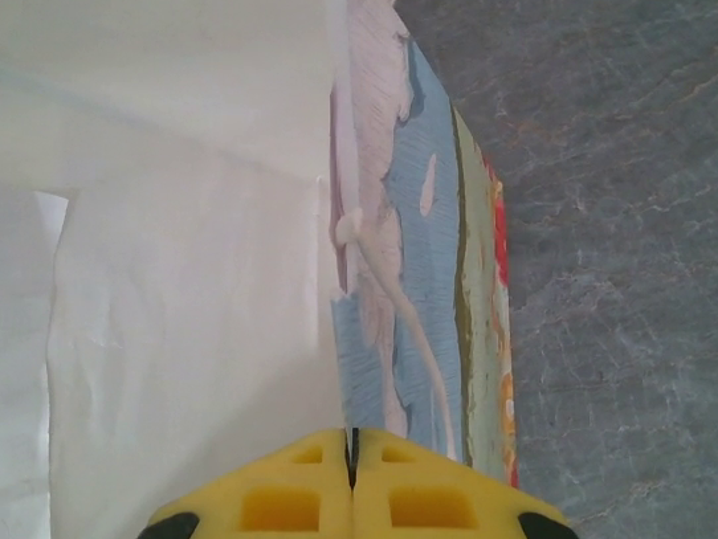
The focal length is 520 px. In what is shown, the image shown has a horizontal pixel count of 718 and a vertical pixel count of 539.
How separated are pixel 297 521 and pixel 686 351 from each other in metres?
0.40

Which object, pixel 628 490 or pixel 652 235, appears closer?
pixel 628 490

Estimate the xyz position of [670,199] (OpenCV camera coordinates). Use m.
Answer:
(0.246, -0.055, 0.406)

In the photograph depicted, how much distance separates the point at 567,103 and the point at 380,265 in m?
0.39

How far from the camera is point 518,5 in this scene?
1.503 feet

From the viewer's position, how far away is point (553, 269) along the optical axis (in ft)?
1.32

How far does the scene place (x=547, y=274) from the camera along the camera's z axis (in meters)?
0.40

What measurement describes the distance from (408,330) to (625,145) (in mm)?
378

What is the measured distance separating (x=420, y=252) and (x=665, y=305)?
0.33m

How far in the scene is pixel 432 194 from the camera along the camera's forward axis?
150mm

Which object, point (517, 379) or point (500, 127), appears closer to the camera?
point (517, 379)

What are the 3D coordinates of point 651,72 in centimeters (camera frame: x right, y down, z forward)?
(24.6, -16.7, 43.1)

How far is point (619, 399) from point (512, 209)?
16.1 cm

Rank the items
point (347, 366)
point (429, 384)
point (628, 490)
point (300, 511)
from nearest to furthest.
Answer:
point (300, 511), point (347, 366), point (429, 384), point (628, 490)

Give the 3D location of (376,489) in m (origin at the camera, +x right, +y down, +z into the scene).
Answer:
(0.002, 0.029, 0.070)

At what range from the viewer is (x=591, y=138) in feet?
1.39

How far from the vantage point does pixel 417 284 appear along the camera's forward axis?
133mm

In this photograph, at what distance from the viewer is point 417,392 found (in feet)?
0.41

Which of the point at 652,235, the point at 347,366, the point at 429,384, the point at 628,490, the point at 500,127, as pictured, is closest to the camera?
the point at 347,366

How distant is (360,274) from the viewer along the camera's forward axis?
102 mm

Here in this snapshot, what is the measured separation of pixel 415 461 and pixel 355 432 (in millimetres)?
13

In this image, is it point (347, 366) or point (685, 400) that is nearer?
point (347, 366)

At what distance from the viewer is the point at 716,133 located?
0.41 metres
